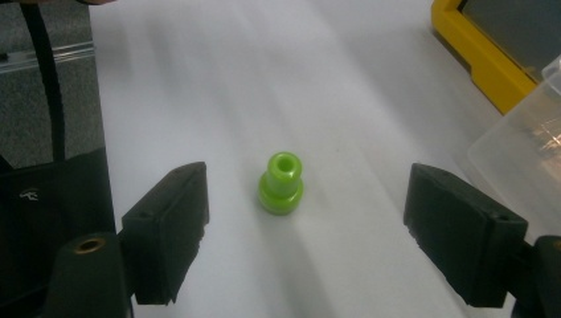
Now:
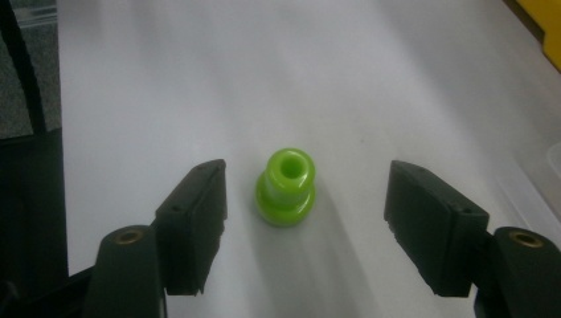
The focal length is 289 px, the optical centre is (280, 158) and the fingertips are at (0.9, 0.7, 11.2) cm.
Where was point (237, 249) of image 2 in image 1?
[245, 237]
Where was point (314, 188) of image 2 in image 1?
[302, 182]
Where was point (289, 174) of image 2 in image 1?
[284, 168]
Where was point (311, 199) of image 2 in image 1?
[300, 191]
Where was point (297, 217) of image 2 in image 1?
[291, 205]
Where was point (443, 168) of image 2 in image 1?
[401, 167]
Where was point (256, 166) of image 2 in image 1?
[257, 168]
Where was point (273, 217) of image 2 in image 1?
[273, 206]
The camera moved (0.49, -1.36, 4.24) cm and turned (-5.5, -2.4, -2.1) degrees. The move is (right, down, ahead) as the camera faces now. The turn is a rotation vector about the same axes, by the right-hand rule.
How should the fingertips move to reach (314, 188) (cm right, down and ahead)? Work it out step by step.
In image 1: (302, 182)
Lens distortion: small
Corrected for the turn = (302, 182) rotated by (5.5, 2.4, 2.1) degrees = (314, 155)
Disparity in y = 155 − 188 = -33 px
Pixels from centre = 155 − 158 = -3 px
Depth = (focal length × move down − pixels from centre × move ahead) / disparity = (289 × (-1.36) − (-3) × 4.24) / (-33) = (-393.04 − (-12.72)) / (-33) = -380.32 / (-33) = 11.5 cm
Right of the camera = (x − centre x) × depth / focal length = (314 − 280) × 11.5 / 289 = 1.4 cm
Down from the camera = (y − centre y) × depth / focal length = (188 − 158) × 11.5 / 289 = 1.2 cm
From the fingertips = (right, down, depth) − fingertips = (1.4, 1.2, 11.5) − (0.9, 0.7, 11.2) = (0.5, 0.5, 0.3) cm
Between the fingers? yes
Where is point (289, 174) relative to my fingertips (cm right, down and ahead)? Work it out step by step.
In image 1: (284, 168)
Lens distortion: small
Corrected for the turn = (284, 168) rotated by (5.5, 2.4, 2.1) degrees = (296, 141)
Disparity in y = 141 − 174 = -33 px
Pixels from centre = 141 − 158 = -17 px
Depth = (focal length × move down − pixels from centre × move ahead) / disparity = (289 × (-1.36) − (-17) × 4.24) / (-33) = (-393.04 − (-72.08)) / (-33) = -320.96 / (-33) = 9.7 cm
Right of the camera = (x − centre x) × depth / focal length = (289 − 280) × 9.7 / 289 = 0.3 cm
Down from the camera = (y − centre y) × depth / focal length = (174 − 158) × 9.7 / 289 = 0.5 cm
From the fingertips = (right, down, depth) − fingertips = (0.3, 0.5, 9.7) − (0.9, 0.7, 11.2) = (-0.6, -0.2, -1.5) cm
Between the fingers? yes
